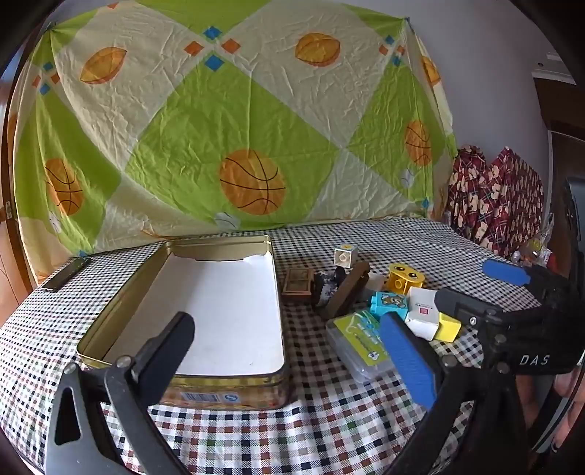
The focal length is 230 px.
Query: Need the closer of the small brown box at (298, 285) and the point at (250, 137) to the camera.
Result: The small brown box at (298, 285).
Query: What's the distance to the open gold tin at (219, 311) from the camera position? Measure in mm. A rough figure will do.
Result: About 266 millimeters.
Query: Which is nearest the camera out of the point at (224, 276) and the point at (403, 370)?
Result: The point at (403, 370).
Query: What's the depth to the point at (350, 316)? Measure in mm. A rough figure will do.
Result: About 224 millimeters.
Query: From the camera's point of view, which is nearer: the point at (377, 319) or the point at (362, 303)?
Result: The point at (377, 319).
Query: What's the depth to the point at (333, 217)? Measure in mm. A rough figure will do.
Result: About 600 millimeters.
